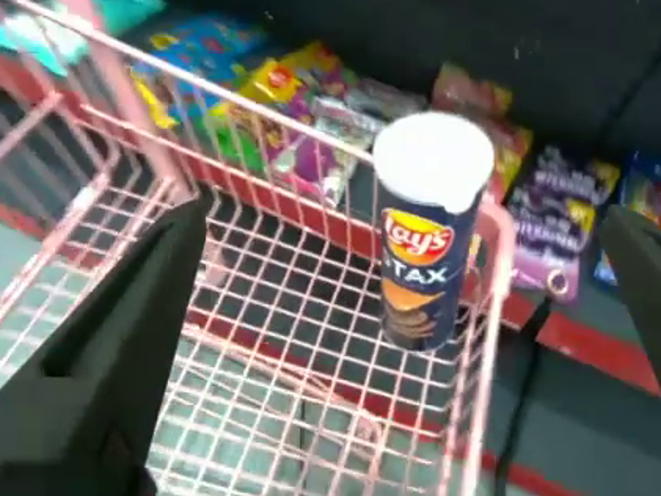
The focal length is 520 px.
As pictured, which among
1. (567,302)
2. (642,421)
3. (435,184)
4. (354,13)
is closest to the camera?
(435,184)

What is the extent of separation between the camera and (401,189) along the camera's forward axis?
28.0 cm

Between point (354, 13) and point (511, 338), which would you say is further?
point (511, 338)

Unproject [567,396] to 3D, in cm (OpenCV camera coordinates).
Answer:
(45.2, 28.2, 94.0)

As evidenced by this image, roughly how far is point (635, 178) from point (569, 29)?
22.0cm

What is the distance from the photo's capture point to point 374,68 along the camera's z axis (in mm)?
779

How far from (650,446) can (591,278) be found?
0.532m

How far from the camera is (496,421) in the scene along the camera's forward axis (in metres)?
0.915

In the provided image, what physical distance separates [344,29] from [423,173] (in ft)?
1.794

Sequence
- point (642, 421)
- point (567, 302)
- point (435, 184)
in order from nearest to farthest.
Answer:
point (435, 184) → point (567, 302) → point (642, 421)

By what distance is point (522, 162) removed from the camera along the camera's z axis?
70.2 centimetres

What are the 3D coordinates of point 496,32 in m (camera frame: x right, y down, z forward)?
(0.221, -0.285, 0.656)

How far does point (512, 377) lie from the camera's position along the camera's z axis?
948 millimetres

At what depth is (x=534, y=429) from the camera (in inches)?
35.93

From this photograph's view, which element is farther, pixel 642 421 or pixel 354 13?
pixel 642 421

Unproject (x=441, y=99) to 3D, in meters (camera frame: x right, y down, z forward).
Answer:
(0.169, -0.222, 0.753)

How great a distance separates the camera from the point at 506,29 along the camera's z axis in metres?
0.647

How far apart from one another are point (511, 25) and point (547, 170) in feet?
0.649

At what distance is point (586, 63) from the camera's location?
2.082ft

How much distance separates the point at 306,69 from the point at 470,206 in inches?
20.86

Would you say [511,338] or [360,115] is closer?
[360,115]

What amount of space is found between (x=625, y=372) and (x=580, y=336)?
2.78 inches

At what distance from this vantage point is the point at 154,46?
73.3 cm
